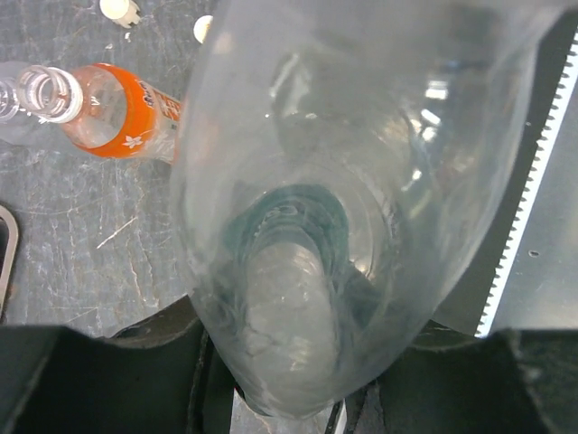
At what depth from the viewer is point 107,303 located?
440 millimetres

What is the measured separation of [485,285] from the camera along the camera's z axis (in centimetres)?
38.5

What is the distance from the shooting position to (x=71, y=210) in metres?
0.43

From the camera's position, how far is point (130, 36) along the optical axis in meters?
0.41

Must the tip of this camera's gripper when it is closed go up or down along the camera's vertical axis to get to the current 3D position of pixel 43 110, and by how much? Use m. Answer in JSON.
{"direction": "up", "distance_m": 0.079}

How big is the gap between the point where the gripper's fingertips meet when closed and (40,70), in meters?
0.18

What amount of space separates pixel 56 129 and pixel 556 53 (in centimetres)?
48.1

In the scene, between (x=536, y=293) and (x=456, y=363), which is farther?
(x=536, y=293)

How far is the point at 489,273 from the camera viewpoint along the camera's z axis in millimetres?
384

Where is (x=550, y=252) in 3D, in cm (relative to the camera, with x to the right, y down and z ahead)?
(27.4, 3.7, 37.5)

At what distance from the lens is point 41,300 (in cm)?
45.0

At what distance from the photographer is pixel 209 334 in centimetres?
7.9

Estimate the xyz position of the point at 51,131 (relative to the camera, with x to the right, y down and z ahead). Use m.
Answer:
(-0.203, -0.072, 0.292)

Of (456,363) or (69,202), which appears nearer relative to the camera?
(456,363)

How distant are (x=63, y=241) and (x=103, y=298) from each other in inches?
3.42

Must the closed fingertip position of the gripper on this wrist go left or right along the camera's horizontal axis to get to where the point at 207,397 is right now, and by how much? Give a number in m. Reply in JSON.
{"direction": "left", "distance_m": 0.017}

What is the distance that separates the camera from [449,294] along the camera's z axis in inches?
15.26

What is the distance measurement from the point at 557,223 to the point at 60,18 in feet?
1.99

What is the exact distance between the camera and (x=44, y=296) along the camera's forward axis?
44.9 centimetres

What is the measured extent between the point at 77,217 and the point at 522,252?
519mm

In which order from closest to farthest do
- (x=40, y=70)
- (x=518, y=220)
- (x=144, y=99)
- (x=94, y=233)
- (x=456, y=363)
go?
(x=456, y=363)
(x=40, y=70)
(x=144, y=99)
(x=518, y=220)
(x=94, y=233)

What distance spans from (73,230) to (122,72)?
27.4cm

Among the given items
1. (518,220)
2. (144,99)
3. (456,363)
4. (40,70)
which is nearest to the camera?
(456,363)

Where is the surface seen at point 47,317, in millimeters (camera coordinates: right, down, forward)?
(-319, 128, 452)

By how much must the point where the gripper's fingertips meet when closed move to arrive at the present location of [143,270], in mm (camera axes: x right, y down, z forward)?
(-183, 45, 282)

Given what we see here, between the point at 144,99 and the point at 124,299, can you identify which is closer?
the point at 144,99

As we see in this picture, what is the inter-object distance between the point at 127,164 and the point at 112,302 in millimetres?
173
